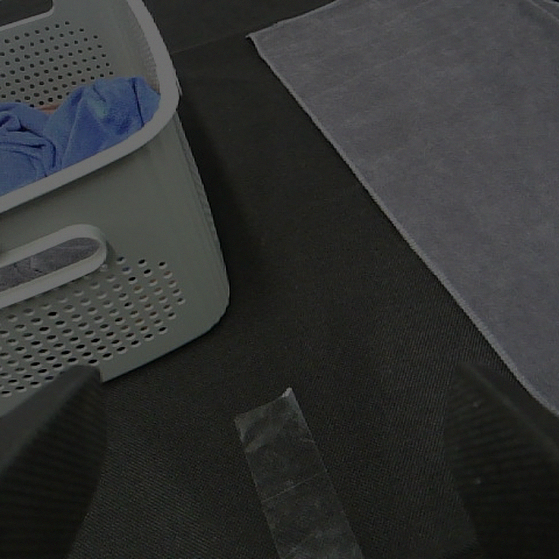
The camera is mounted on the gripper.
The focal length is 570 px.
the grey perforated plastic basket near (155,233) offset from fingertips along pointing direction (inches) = 9
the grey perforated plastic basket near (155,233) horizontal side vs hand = left
